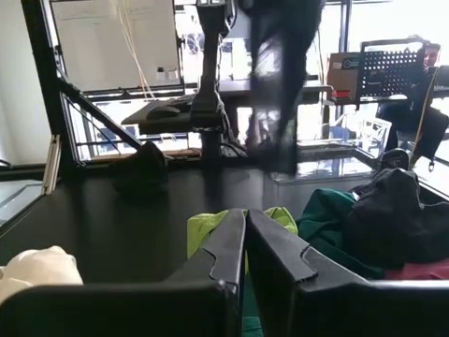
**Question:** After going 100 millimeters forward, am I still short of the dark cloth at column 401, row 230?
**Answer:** yes

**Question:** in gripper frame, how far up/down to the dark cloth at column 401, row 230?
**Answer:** 118 millimeters down

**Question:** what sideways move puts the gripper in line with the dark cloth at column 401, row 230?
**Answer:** 183 millimeters to the right

